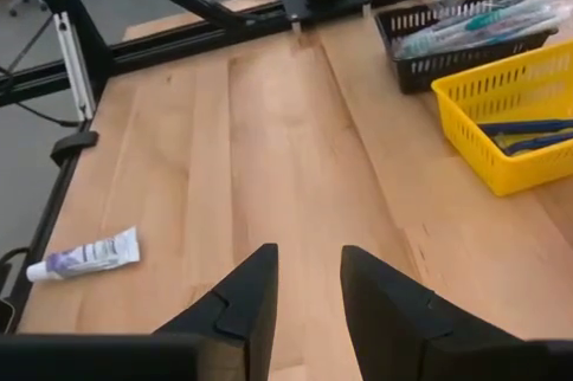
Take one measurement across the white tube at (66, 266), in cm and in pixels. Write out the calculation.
True size ~ 9.9 cm
Endpoints: (29, 279), (137, 243)
Size in the image = sqrt((137 - 29)**2 + (279 - 243)**2) = 114 px
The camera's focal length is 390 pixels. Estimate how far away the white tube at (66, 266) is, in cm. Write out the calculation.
Distance from the camera = focal length * true size / size in the image = 390 * 9.9 / 114 = 33.9 cm
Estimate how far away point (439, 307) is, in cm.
6.9
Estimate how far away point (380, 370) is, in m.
0.076
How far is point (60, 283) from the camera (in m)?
0.349
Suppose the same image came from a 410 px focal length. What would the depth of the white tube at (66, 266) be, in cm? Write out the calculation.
Distance from the camera = focal length * true size / size in the image = 410 * 9.9 / 114 = 35.6 cm
